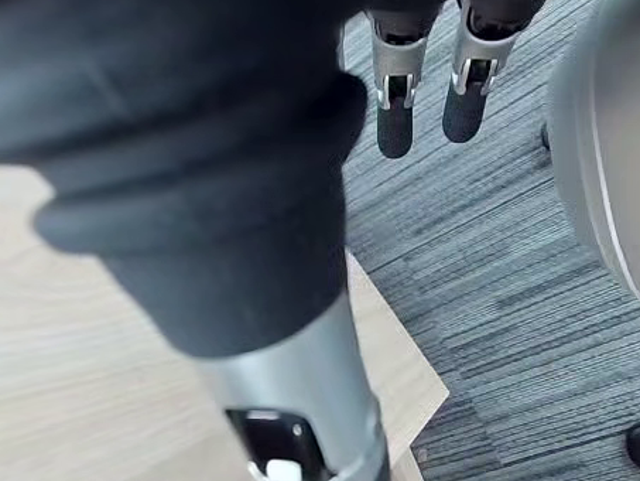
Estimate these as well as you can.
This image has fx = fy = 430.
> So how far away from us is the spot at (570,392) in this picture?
Depth: 53.8 centimeters.
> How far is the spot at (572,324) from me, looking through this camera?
It's roughly 53.9 centimeters from the lens.
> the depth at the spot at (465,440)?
It's roughly 60.0 centimeters from the lens.
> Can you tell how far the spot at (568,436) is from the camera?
About 53.8 centimeters from the camera.
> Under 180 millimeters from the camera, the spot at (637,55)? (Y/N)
Y
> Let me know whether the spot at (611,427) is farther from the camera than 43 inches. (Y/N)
N
